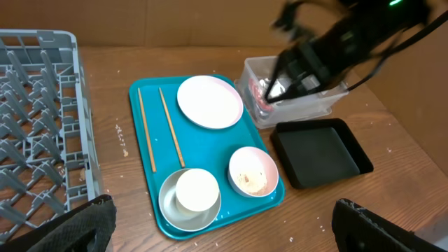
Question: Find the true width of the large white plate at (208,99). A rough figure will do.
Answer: approximately 18 cm

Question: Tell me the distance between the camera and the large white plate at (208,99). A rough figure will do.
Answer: approximately 65 cm

